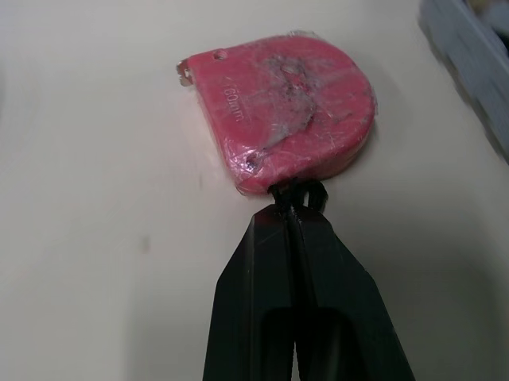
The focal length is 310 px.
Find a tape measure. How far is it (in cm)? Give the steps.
Location: (286, 104)
Edge pixels: (211, 129), (371, 87)
Size in the image = √((371 - 211)² + (129 - 87)²) = 165 px
Actual size ≈ 5.4 cm
Distance from the camera = focal length · actual size / size in the image = 310 · 5.4 / 165 = 10.1 cm
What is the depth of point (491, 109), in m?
0.11
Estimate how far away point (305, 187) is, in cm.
10.0
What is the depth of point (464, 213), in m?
0.10
